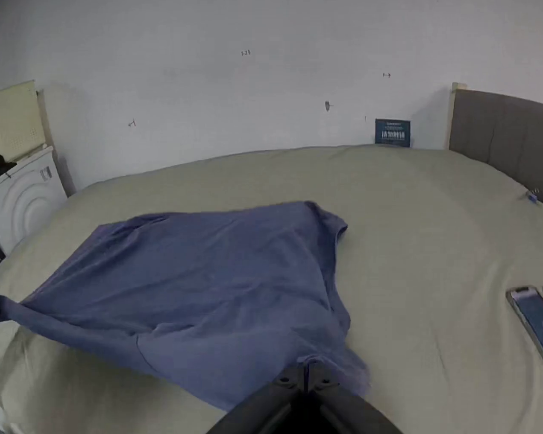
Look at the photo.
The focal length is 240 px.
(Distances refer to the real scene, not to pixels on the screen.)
Euclidean the spot at pixel (421,147)–the spot at pixel (439,173) - 54.5 centimeters
closest between the spot at pixel (439,173) and the spot at pixel (142,124) - the spot at pixel (439,173)
the spot at pixel (147,85) vs the spot at pixel (157,429) depth delta - 86.9 centimeters
